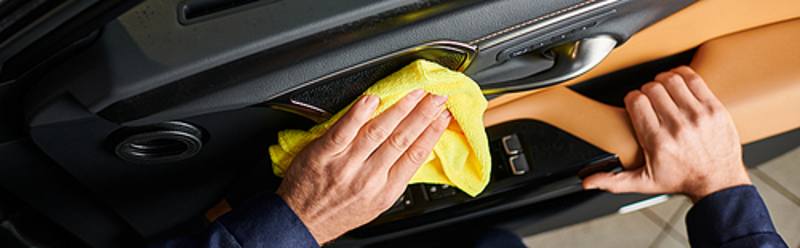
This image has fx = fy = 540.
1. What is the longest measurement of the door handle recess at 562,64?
Roughly 0.152 m.
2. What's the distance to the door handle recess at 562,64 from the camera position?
Roughly 0.592 m.
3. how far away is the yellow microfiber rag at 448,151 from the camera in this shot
Roughly 0.556 m.
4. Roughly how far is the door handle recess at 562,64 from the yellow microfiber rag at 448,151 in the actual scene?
Roughly 0.162 m.
